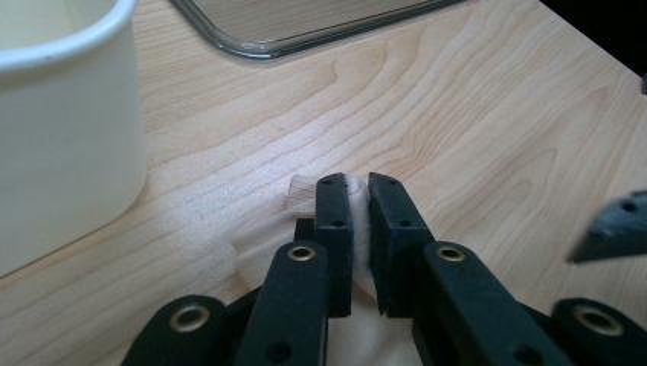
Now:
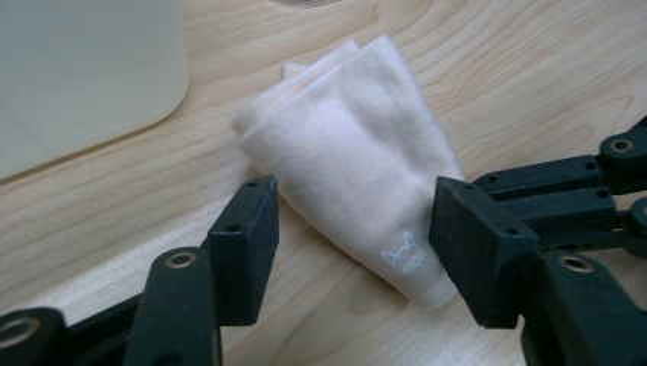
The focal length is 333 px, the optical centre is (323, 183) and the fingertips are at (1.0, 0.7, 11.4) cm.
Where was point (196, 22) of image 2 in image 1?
[147, 88]
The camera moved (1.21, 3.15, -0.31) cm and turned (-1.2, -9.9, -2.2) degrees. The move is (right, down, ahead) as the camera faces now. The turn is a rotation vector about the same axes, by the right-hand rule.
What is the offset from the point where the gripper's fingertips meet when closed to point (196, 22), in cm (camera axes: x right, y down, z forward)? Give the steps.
Same point in image 1: (147, 88)
Lens distortion: small
Without the rotation = (147, 88) rotated by (1.2, 9.9, 2.2) degrees = (218, 82)
Disparity in y = 82 − 22 = 60 px
Pixels from centre = 82 − 183 = -101 px
Depth = (focal length × move down − pixels from centre × move ahead) / disparity = (333 × 3.15 − (-101) × (-0.31)) / 60 = (1048.95 − 31.31) / 60 = 1017.64 / 60 = 17.0 cm
Right of the camera ≈ -6.6 cm
Down from the camera ≈ -8.4 cm
Offset = (right, down, depth) − fingertips = (-6.6, -8.4, 17.0) − (1.0, 0.7, 11.4) = (-7.6, -9.1, 5.6) cm
Between the fingers? no
